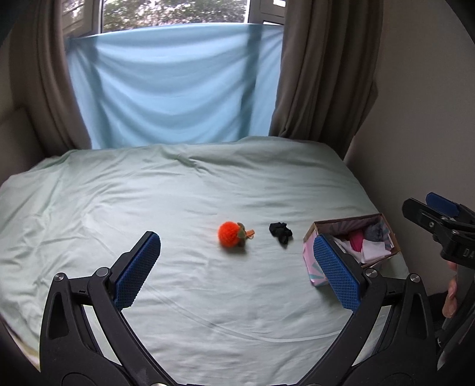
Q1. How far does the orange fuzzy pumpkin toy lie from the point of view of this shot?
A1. 501 millimeters

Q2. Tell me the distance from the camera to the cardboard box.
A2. 509 millimeters

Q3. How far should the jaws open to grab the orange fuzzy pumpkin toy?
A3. 67 millimeters

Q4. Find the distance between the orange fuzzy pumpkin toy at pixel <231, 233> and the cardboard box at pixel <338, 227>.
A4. 338 millimeters

